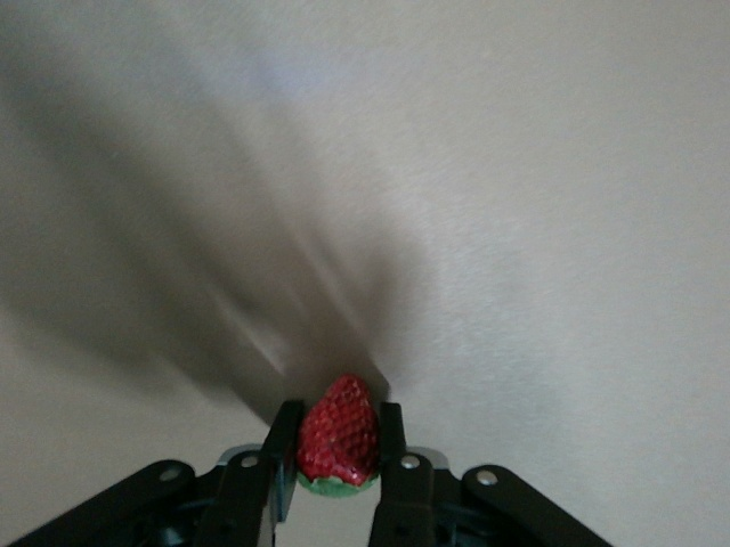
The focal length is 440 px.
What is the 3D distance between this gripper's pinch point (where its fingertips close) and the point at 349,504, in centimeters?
3.0

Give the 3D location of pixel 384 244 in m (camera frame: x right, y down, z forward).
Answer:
(0.005, -0.011, 0.139)

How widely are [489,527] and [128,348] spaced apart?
0.119m

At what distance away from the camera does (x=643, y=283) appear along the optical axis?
0.154m

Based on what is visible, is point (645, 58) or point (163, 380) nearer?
point (645, 58)

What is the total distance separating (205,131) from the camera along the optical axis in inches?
4.83

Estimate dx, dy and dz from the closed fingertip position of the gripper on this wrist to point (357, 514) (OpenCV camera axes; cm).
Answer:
(0.6, 3.4, 1.4)

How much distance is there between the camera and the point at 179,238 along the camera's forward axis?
13.2 centimetres

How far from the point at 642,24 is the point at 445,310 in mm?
101

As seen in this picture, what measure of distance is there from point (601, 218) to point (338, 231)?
0.086 meters

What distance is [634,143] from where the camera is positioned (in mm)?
136

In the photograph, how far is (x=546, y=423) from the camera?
0.171 meters

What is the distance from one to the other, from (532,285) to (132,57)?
13.6 centimetres

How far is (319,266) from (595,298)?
96mm

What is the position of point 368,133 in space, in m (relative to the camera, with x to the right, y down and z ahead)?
(0.000, -0.042, 0.127)

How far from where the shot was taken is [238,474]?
0.111 m

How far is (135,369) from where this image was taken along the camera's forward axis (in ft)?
0.479

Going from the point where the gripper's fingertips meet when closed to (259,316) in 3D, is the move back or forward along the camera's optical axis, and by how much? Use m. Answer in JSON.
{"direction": "back", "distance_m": 0.021}

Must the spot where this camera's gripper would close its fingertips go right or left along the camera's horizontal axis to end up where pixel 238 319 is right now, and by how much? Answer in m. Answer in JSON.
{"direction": "left", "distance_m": 0.032}

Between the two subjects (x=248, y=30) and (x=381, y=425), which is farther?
(x=381, y=425)

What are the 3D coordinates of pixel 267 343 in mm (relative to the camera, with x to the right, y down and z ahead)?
(-34, 22, 147)

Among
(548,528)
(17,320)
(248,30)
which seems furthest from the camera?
(17,320)

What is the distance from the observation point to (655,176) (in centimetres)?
14.0

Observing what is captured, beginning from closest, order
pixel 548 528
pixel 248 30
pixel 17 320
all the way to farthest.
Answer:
pixel 548 528 → pixel 248 30 → pixel 17 320

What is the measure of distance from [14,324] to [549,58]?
0.589 feet

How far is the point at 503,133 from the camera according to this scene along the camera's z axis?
0.430 feet
